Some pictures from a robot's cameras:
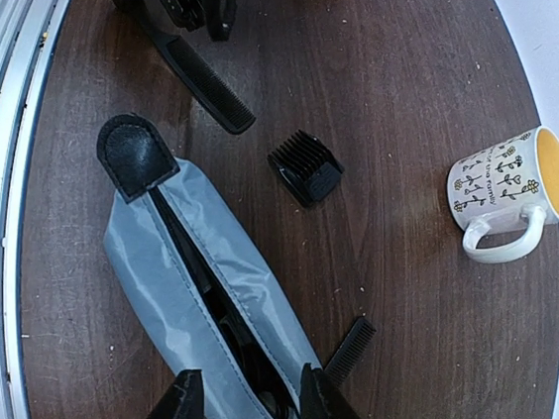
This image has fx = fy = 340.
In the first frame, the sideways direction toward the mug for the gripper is right.
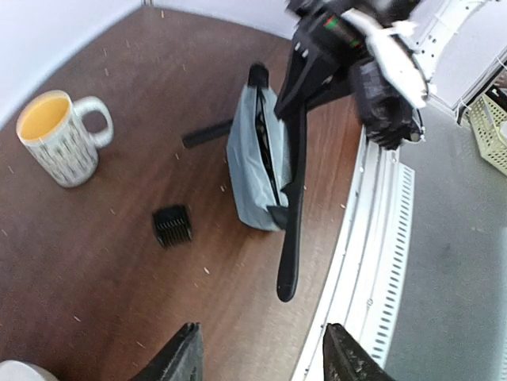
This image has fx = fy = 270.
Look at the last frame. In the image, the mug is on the left.
